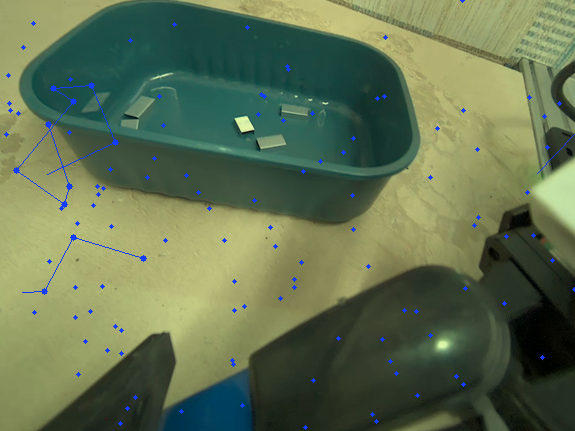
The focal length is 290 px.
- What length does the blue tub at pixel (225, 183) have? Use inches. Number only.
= 9.4
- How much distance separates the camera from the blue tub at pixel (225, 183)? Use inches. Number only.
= 7.3
